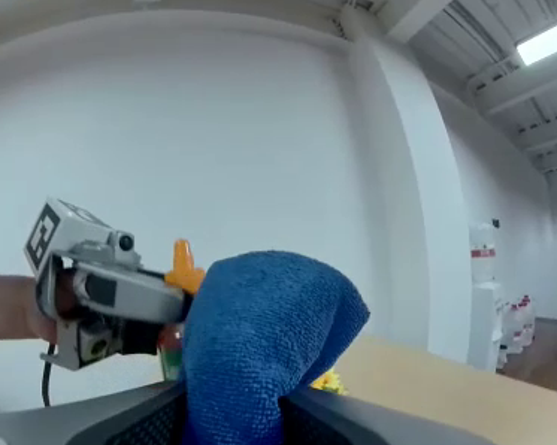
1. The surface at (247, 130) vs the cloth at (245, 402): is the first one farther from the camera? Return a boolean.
True
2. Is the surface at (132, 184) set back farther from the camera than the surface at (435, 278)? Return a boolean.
False
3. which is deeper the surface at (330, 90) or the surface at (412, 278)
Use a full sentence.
Out of the surface at (330, 90) and the surface at (412, 278), the one further from the camera is the surface at (330, 90).
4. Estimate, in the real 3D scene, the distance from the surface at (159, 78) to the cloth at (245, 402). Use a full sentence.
The segment joining the surface at (159, 78) and the cloth at (245, 402) has a length of 141.1 centimeters.
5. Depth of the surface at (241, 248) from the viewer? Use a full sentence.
The distance between the lens and the surface at (241, 248) is 96.0 centimeters.
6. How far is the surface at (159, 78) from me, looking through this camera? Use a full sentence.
Seen from the camera, the surface at (159, 78) lies at a depth of 102.9 centimeters.
